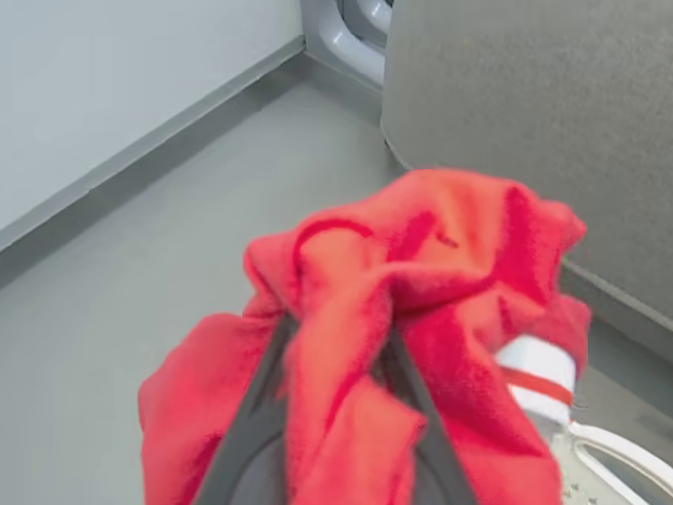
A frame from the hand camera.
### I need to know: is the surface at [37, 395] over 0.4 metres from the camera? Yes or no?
Yes

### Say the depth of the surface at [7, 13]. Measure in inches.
Roughly 17.7 inches

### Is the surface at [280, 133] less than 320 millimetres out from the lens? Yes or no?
No

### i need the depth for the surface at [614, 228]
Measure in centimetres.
Roughly 40.2 centimetres

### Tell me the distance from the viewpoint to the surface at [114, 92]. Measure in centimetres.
Roughly 56.2 centimetres

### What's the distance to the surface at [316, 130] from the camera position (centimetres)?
Roughly 72.2 centimetres

